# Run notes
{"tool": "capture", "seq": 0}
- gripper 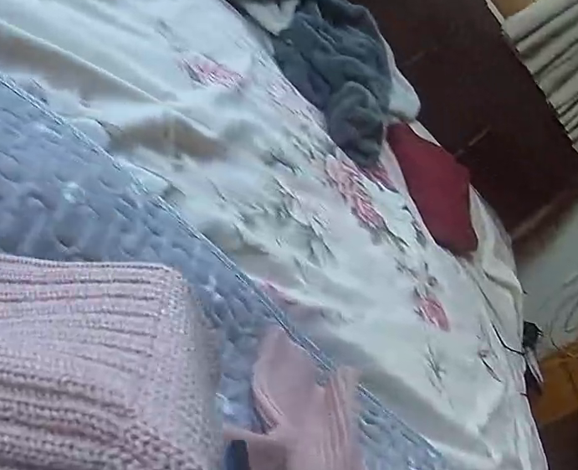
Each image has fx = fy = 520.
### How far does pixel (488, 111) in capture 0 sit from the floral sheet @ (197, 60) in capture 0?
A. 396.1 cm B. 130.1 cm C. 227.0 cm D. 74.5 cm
B

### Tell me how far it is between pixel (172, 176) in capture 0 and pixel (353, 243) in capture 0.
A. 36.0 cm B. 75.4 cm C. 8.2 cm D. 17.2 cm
A

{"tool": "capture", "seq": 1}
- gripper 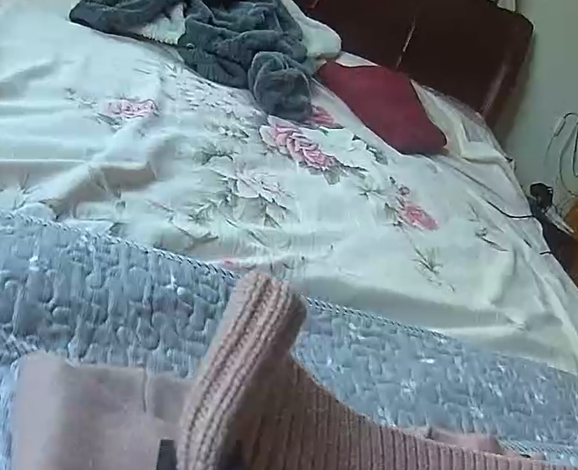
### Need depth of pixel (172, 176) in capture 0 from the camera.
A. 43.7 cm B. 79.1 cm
A

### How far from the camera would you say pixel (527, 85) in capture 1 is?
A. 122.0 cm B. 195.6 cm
B

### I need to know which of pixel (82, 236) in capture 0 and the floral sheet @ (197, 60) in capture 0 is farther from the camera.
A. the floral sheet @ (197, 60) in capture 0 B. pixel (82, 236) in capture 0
A

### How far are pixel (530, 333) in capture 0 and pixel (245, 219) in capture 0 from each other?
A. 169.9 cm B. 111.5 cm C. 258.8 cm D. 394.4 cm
A

